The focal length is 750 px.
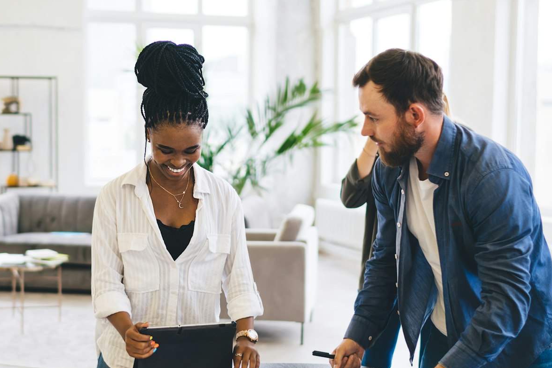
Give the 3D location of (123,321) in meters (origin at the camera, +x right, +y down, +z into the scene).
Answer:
(-0.36, 0.32, 1.74)

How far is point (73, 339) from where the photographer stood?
4.89 m

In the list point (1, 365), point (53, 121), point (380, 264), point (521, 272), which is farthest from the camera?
point (53, 121)

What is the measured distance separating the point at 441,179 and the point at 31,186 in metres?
6.60

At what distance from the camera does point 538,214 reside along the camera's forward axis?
178cm

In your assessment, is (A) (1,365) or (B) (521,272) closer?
(B) (521,272)

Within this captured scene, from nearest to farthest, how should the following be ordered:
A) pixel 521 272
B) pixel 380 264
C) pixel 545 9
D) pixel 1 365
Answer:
pixel 521 272
pixel 380 264
pixel 1 365
pixel 545 9

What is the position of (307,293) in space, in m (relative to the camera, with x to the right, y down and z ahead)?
(0.21, 0.73, 4.98)

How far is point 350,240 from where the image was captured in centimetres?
791

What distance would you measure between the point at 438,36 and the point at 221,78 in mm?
2916

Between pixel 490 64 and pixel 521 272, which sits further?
pixel 490 64

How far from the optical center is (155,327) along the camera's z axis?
1.71m

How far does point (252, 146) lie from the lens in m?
8.36

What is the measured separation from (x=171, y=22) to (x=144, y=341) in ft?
24.8

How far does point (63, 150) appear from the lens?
8107mm

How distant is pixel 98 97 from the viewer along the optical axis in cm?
864

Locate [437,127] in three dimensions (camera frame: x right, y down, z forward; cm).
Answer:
(36, -13, 174)

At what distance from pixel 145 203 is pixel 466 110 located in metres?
4.90

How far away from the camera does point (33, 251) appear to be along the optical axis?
5.69 m

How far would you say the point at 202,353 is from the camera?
1733 millimetres

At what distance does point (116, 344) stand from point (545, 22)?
4943mm

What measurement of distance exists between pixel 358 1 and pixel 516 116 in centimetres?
299

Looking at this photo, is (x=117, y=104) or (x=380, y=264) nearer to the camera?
(x=380, y=264)
